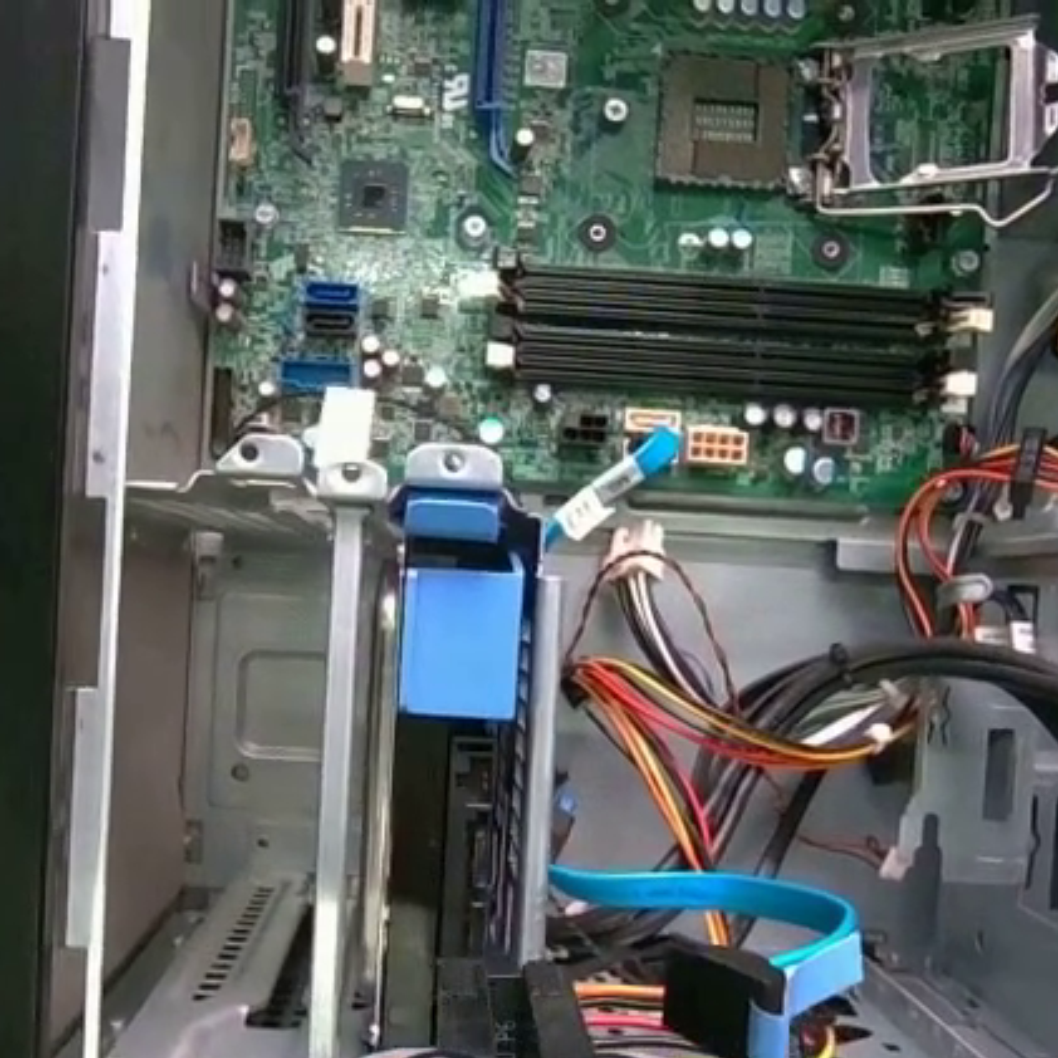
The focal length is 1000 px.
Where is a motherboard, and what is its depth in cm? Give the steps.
Pixel: (523, 219)
Edge pixels: (216, 235), (984, 256)
Span in pixels = √((984 - 216)² + (256 - 235)²) = 768 px
True span ≈ 24.4 cm
Distance = focal length · true span / span in pixels = 1000 · 24.4 / 768 = 31.8 cm
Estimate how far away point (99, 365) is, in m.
0.17
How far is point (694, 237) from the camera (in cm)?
31.5
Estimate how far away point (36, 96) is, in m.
0.16
